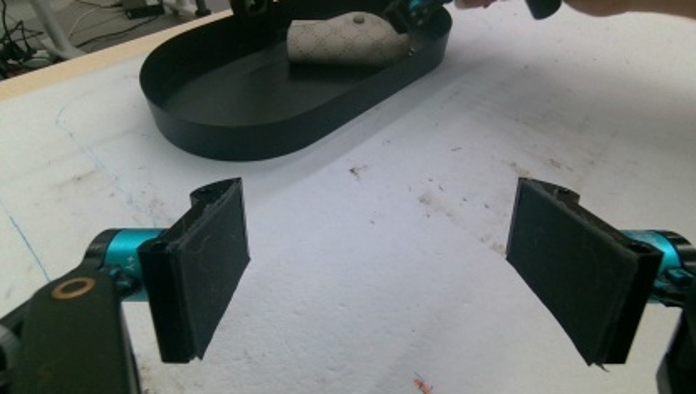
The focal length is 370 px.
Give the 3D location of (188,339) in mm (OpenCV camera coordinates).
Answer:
(-32, 29, 73)

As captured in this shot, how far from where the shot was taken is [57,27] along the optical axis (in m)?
1.350

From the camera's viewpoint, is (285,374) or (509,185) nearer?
(285,374)

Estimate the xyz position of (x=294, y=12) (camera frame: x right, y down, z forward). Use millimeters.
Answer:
(-55, -189, 370)

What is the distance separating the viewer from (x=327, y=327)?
0.572 ft

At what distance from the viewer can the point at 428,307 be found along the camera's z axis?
18.4 cm

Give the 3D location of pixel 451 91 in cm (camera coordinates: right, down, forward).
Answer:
(9.1, -9.2, 31.8)

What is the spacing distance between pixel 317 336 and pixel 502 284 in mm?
101

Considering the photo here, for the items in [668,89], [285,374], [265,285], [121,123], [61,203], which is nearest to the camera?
[285,374]

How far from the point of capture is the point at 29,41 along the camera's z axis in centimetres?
142.7

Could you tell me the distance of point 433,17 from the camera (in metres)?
0.377

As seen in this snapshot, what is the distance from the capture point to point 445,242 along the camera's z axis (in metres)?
0.211

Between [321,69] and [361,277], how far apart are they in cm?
21.0

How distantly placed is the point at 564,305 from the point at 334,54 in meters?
0.282

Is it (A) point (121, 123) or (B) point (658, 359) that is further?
(A) point (121, 123)

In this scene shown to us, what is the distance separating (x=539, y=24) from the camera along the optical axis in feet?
1.404

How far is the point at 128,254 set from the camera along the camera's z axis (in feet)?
0.251

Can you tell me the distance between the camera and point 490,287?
0.634ft

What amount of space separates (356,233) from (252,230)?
0.060 metres

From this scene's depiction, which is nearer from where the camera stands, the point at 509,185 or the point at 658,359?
the point at 658,359

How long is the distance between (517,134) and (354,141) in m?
0.127

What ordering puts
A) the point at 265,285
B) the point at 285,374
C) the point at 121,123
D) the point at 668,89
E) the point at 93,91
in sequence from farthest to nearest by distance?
the point at 668,89 > the point at 93,91 > the point at 121,123 > the point at 265,285 > the point at 285,374

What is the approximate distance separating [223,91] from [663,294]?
0.300m
